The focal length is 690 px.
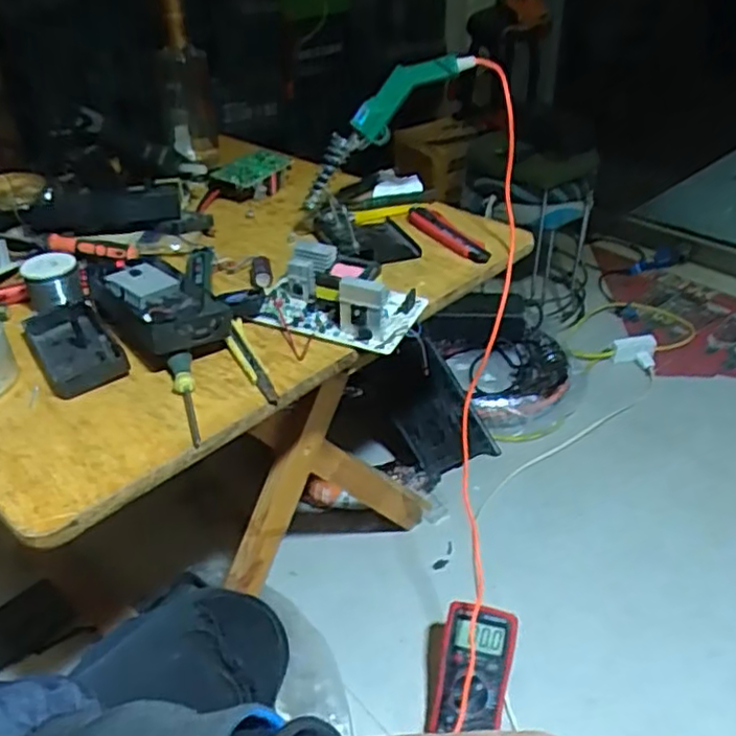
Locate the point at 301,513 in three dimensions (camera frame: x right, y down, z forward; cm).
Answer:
(-11.5, 25.2, 118.9)

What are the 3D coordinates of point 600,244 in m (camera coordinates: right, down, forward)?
(0.644, -0.343, 1.905)

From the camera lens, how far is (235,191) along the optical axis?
911 millimetres

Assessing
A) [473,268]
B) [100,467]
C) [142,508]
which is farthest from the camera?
[142,508]

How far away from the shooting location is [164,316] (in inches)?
24.99

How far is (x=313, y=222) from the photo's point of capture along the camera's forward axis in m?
0.85

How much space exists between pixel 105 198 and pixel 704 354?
129.8 centimetres

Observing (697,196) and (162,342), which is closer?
(162,342)

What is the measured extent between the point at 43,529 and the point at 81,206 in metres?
0.47

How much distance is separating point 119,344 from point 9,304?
0.557 ft

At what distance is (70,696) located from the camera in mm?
232

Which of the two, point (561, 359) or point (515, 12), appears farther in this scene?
point (515, 12)

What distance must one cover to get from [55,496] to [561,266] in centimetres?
154.5

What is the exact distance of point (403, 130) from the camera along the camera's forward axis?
172.6 cm

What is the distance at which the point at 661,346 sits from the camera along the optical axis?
5.096 ft

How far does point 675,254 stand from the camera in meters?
1.84

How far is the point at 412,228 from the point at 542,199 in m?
0.67

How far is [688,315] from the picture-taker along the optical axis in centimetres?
167.6

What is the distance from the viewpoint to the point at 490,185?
149.9 cm

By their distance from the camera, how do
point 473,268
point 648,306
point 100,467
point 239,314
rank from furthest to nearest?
point 648,306 > point 473,268 > point 239,314 > point 100,467

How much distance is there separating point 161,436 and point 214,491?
2.129ft

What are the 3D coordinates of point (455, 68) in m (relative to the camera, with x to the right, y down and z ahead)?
(0.094, -0.321, 0.738)

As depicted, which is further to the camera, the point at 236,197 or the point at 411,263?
the point at 236,197
